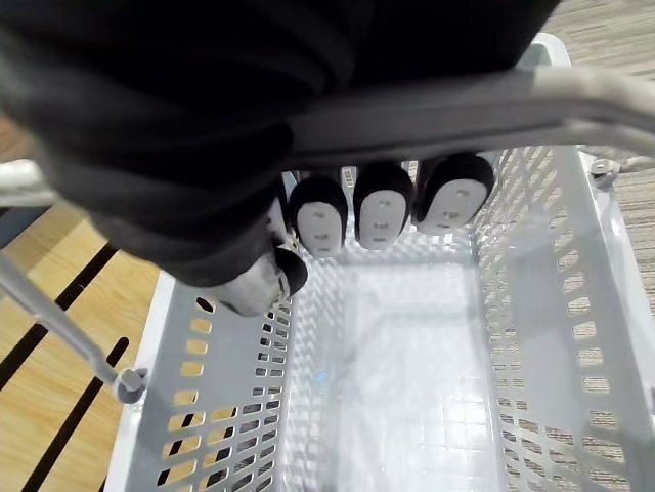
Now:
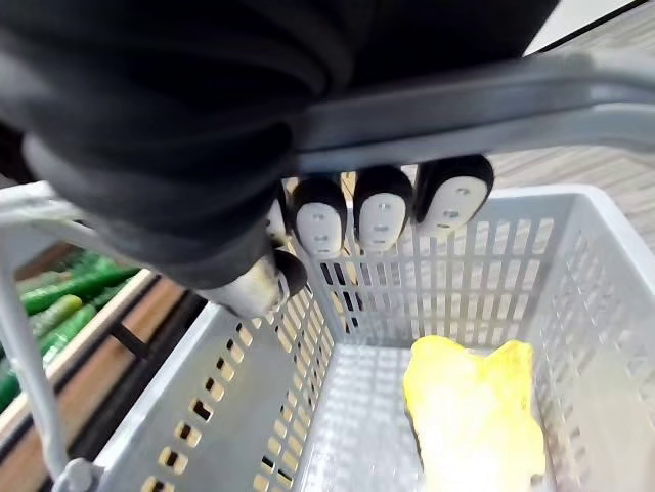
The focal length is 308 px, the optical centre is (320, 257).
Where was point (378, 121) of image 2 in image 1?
on the gripper
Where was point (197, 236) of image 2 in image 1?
on the gripper
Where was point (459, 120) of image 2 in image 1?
on the gripper
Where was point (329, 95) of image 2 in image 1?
on the gripper
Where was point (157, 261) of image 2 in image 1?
on the gripper
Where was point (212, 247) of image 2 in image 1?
on the gripper
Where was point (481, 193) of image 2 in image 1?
on the gripper
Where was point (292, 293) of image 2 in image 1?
on the gripper
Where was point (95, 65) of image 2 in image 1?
on the gripper
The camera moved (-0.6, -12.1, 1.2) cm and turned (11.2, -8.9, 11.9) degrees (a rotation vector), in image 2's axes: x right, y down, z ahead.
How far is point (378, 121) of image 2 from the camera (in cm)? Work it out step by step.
In image 1: it moves with the camera, so can't triangulate
Estimated depth ≈ 6.5 cm
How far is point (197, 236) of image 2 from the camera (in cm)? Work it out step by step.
In image 1: it moves with the camera, so can't triangulate
Estimated depth ≈ 6.3 cm
